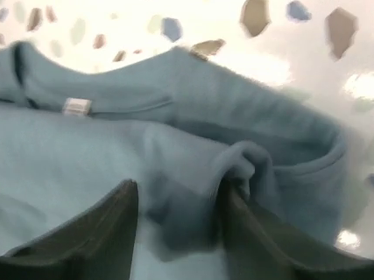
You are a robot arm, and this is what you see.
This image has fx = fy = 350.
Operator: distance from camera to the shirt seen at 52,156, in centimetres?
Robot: 19.0 cm
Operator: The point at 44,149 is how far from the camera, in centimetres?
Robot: 19.3 cm
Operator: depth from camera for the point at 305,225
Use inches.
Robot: 6.2 in
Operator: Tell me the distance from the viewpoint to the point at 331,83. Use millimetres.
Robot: 154 mm
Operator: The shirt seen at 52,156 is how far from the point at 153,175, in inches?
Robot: 2.7 in
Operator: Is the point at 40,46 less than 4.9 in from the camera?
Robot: no
